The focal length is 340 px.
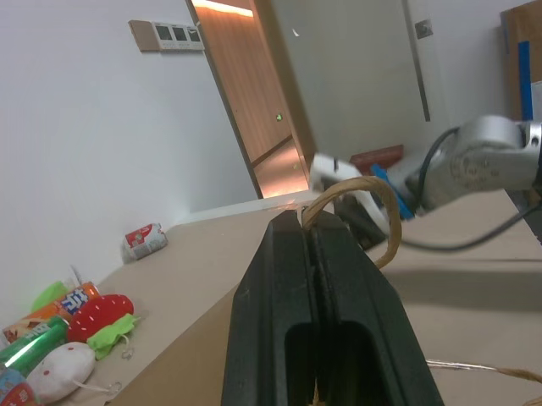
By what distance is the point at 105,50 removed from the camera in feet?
2.794

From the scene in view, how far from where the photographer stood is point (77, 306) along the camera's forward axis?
570mm

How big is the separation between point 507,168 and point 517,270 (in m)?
0.129

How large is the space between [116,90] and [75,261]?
17.73 inches

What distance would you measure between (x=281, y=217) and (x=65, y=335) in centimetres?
54.8

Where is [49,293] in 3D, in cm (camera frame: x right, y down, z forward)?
(-40.5, 16.6, 60.2)

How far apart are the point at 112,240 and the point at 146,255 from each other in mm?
86

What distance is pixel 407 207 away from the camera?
0.330 meters

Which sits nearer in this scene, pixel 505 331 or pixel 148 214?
pixel 505 331

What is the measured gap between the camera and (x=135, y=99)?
91.0cm

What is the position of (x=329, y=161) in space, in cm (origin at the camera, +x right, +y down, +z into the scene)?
(6.0, -4.4, 34.1)

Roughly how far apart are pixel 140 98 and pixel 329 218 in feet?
3.175

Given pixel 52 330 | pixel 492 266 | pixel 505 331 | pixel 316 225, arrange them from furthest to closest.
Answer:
pixel 52 330, pixel 492 266, pixel 505 331, pixel 316 225

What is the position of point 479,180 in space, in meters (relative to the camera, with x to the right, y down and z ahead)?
(0.183, -0.021, 0.289)

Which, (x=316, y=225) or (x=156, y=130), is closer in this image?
(x=316, y=225)

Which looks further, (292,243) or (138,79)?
(138,79)

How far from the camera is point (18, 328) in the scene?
0.525 m

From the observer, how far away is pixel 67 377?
0.397 meters

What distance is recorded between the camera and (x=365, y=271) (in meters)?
0.066

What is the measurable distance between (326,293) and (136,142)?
3.039ft

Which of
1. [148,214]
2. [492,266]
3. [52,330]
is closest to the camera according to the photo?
[492,266]

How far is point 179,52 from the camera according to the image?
110.5 cm

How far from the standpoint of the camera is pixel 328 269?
6.5 cm
